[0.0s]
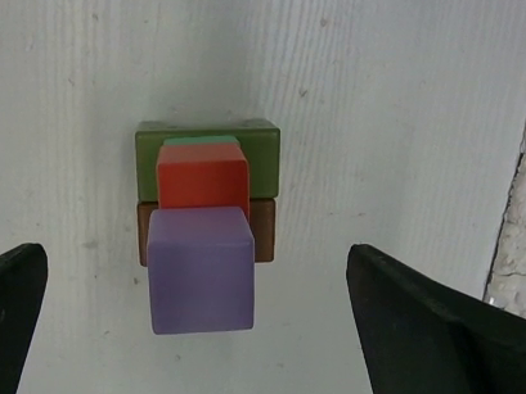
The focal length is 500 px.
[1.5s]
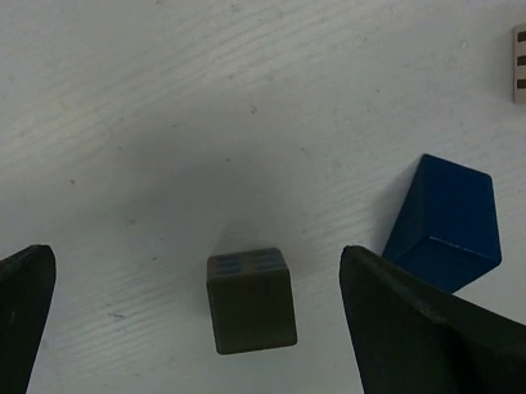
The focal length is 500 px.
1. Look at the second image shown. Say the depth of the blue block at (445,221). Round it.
0.19 meters
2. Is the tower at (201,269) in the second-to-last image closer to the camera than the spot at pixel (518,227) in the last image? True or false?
True
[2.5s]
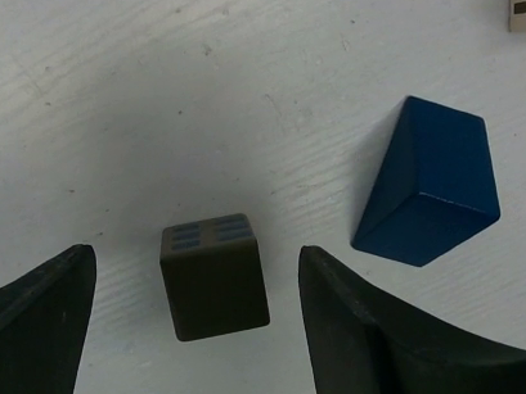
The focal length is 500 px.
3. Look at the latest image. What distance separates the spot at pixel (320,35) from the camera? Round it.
0.17 meters
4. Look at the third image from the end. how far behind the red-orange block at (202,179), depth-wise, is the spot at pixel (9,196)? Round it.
0.06 meters
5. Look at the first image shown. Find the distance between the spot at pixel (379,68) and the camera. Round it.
0.24 meters
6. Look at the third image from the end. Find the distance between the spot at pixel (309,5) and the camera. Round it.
0.22 meters
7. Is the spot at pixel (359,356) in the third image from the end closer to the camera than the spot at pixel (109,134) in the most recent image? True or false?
False
